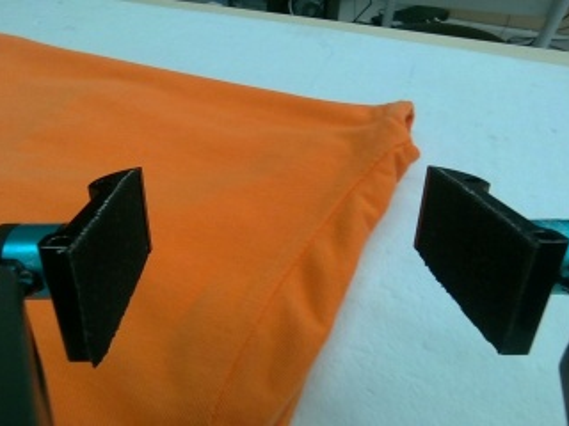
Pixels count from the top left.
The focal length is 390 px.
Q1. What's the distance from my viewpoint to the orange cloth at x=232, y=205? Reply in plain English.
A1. The orange cloth at x=232, y=205 appears at a camera distance of 7.7 inches.

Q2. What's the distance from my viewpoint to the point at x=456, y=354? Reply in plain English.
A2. The point at x=456, y=354 appears at a camera distance of 6.3 inches.

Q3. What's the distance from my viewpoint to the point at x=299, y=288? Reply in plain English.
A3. The point at x=299, y=288 appears at a camera distance of 6.3 inches.

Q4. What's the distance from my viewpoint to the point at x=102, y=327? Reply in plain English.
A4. The point at x=102, y=327 appears at a camera distance of 3.0 inches.

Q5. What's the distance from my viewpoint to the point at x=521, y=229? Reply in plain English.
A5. The point at x=521, y=229 appears at a camera distance of 3.1 inches.

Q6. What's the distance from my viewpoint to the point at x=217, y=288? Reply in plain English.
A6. The point at x=217, y=288 appears at a camera distance of 6.5 inches.

